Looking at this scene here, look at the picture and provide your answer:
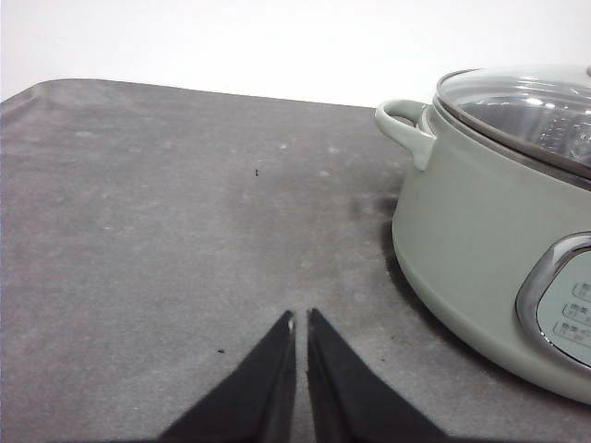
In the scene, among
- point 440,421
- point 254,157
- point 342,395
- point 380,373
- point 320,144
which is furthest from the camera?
point 320,144

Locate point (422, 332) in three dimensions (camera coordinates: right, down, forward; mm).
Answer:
(79, 77, 290)

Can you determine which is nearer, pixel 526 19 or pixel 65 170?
pixel 65 170

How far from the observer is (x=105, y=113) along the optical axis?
1.877 ft

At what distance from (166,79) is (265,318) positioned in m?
0.544

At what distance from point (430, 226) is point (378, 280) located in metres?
0.081

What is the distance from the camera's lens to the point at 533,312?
0.218 meters

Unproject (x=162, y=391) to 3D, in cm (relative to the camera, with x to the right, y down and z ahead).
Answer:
(-8.0, 9.4, 23.2)

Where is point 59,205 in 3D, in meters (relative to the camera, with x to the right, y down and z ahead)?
(-0.219, -0.014, 0.373)

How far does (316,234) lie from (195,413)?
1.004 ft

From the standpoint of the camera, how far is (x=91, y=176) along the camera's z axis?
42.2 cm

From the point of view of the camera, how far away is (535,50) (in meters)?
0.697

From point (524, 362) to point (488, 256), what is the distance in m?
0.064

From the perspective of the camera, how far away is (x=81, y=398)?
223mm

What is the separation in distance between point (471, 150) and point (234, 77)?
0.547m

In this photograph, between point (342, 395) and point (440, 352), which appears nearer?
point (342, 395)

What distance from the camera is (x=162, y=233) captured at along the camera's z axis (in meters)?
0.355

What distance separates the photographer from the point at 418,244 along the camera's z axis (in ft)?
0.931

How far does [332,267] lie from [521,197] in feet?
0.537

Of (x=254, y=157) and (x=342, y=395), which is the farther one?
(x=254, y=157)

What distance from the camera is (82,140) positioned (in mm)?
487

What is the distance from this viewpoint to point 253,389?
8.3 cm

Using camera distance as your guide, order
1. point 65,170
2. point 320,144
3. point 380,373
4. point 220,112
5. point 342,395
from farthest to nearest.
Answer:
point 220,112, point 320,144, point 65,170, point 380,373, point 342,395
